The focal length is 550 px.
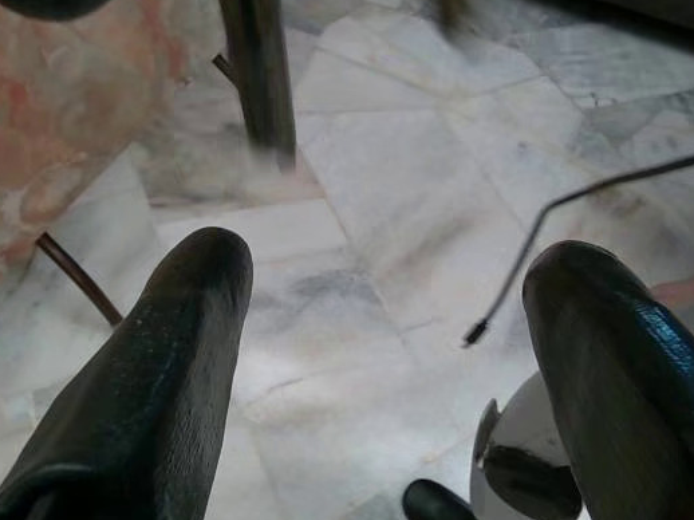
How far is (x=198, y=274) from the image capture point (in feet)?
0.27

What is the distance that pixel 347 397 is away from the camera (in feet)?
2.69

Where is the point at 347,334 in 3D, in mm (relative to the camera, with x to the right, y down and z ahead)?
(0, 119, 875)

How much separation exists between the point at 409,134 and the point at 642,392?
1098 mm

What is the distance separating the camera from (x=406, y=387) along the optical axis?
83.3 centimetres

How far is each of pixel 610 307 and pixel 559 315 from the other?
0.54 inches

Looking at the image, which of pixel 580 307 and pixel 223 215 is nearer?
pixel 580 307

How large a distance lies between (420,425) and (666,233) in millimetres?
623

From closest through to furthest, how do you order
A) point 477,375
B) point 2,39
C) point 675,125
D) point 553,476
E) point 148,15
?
1. point 553,476
2. point 2,39
3. point 148,15
4. point 477,375
5. point 675,125

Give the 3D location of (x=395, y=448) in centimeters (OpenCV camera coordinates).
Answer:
(7.0, 27.0, 78.3)

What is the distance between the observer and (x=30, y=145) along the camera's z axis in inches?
24.36

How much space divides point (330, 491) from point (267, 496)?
0.281 feet

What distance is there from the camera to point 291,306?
896mm

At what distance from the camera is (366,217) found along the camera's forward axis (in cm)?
100.0

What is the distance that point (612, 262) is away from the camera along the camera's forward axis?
0.294ft

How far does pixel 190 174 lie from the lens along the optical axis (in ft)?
3.37

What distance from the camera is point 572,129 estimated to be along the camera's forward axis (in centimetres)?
116.8

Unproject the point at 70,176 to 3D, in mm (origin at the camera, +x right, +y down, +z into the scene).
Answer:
(-355, -108, 691)

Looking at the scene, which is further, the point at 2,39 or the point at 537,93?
the point at 537,93

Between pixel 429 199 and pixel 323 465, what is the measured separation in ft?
1.71

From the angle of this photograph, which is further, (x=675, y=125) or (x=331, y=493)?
(x=675, y=125)

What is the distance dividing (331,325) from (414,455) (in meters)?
0.24

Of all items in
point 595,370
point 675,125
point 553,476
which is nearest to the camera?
point 595,370
